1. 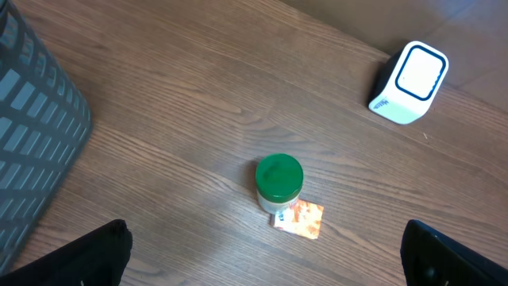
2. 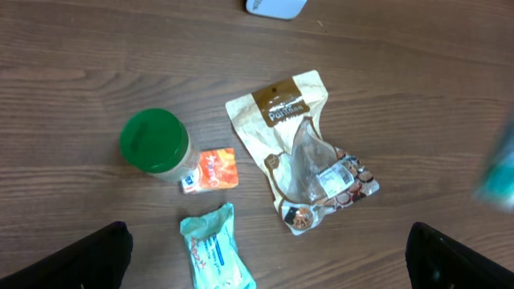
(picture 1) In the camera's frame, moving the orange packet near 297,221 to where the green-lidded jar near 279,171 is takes 3.2 centimetres to the left, 8.4 centimetres up and 4.9 centimetres back.
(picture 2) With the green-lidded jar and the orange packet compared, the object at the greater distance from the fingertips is the orange packet.
